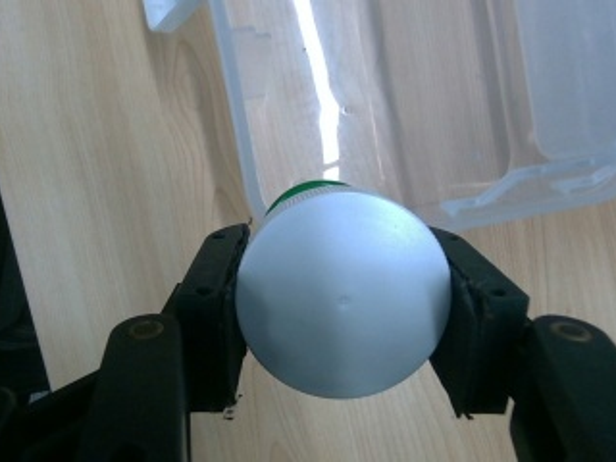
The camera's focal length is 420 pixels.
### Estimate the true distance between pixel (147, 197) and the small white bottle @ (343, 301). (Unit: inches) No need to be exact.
9 inches.

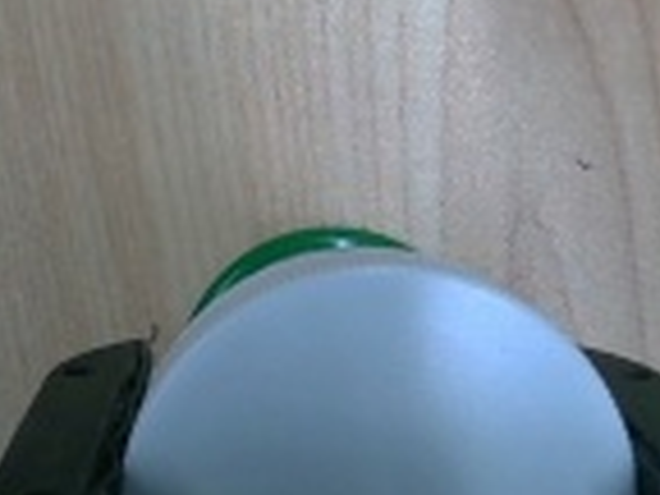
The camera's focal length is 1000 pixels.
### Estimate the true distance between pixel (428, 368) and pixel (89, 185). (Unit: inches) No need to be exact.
3 inches.

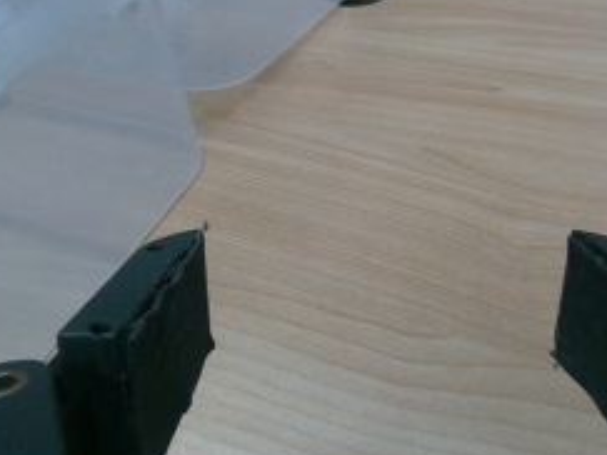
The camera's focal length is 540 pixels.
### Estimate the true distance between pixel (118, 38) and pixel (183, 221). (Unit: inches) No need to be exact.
3 inches.

